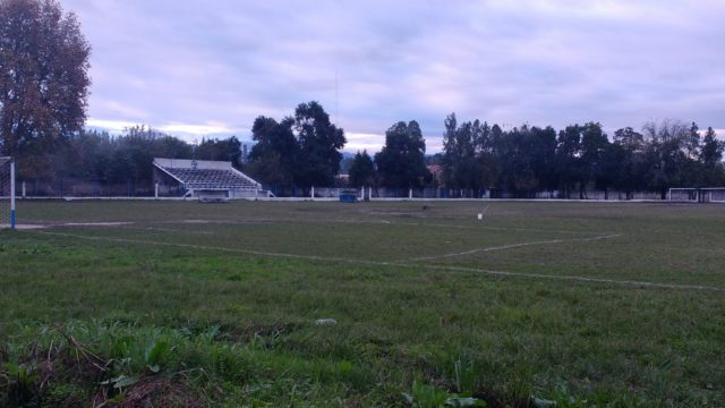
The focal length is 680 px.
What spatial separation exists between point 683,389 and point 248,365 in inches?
141

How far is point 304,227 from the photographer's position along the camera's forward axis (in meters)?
28.8

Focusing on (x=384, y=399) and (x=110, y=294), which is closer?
(x=384, y=399)

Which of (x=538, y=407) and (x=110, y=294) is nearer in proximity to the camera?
(x=538, y=407)

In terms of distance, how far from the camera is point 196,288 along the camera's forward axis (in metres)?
10.4

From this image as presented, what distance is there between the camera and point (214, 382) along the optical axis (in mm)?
4922

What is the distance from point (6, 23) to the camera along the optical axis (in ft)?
168

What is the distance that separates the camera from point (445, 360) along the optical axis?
613 cm

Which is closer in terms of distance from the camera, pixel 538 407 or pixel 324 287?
pixel 538 407

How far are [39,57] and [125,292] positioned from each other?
49.3m

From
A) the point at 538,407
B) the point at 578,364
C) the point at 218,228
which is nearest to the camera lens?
the point at 538,407

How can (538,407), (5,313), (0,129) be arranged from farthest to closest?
(0,129)
(5,313)
(538,407)

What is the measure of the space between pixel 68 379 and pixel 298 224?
25.7 metres

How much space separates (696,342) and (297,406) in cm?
491

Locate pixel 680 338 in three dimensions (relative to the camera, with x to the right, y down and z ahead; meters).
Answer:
(3.52, 1.49, 7.53)

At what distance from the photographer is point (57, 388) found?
15.8 ft

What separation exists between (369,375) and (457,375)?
2.39 feet

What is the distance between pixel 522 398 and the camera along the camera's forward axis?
4.90 meters

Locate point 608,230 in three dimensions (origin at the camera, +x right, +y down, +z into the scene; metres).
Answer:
(10.42, 1.13, 28.75)

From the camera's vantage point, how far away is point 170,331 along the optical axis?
6.51 metres

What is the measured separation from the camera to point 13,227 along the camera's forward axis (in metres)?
24.3

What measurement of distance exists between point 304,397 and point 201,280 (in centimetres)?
702

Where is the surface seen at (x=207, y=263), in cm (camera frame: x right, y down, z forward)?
(-315, 121, 1383)
